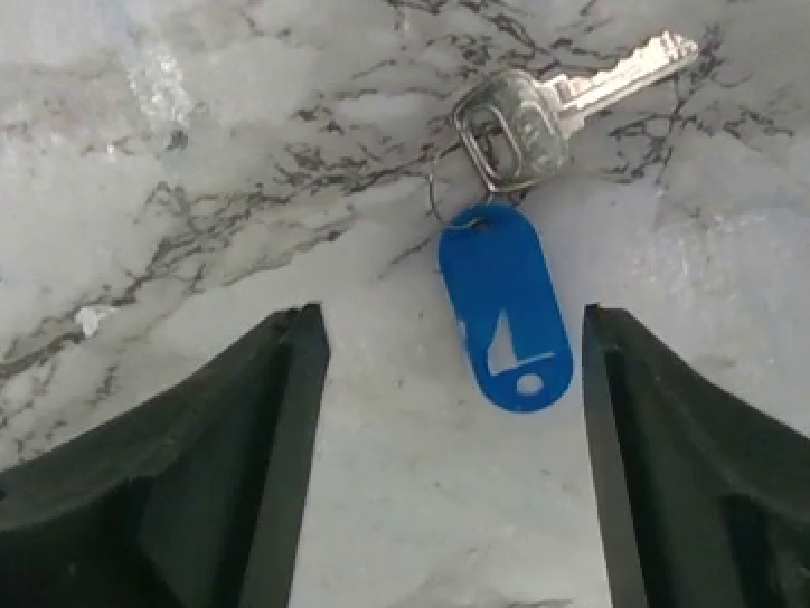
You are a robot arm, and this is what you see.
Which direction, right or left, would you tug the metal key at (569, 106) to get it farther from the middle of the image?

right

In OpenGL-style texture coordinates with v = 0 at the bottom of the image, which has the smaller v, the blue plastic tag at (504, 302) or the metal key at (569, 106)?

the blue plastic tag

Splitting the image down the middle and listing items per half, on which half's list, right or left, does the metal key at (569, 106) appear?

right

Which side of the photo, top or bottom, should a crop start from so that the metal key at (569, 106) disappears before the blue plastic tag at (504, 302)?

top

